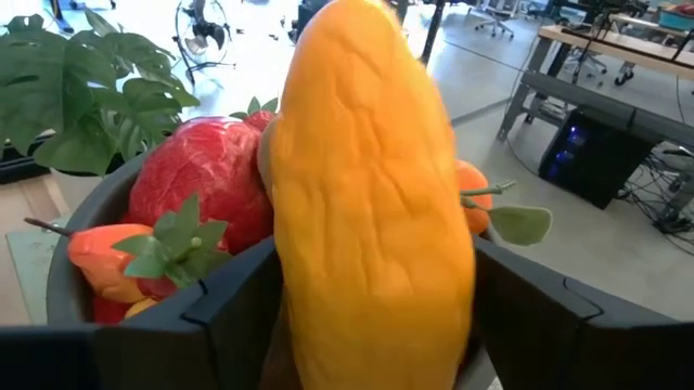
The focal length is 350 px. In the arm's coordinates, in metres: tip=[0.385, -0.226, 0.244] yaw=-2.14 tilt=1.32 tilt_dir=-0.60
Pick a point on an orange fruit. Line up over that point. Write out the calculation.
Orange fruit: at (369, 217)
Going straight down, the gripper lands at: (379, 253)
Gap right in the picture ≈ -0.008 m
Gap up in the picture ≈ -0.017 m (as if seen from straight overhead; perspective puts the point's pixel above the landing spot)
Picture right, in the arm's axes = (cos(yaw), sin(yaw)) = (cos(-2.14), sin(-2.14)) = (-0.539, -0.842)
Picture up, in the arm's axes = (-sin(yaw), cos(yaw)) = (0.842, -0.539)
Move = gap right × picture right + gap up × picture up = -0.008 × (-0.539, -0.842) + (-0.017) × (0.842, -0.539) = (-0.010, 0.016) m
New position = tip + move = (0.385, -0.226) + (-0.010, 0.016) = (0.375, -0.210) m
Length of the move = √((-0.010)² + 0.016²) = 0.019 m
Lined up before moving (within 0.02 m)? 0.019 < 0.02, so yes
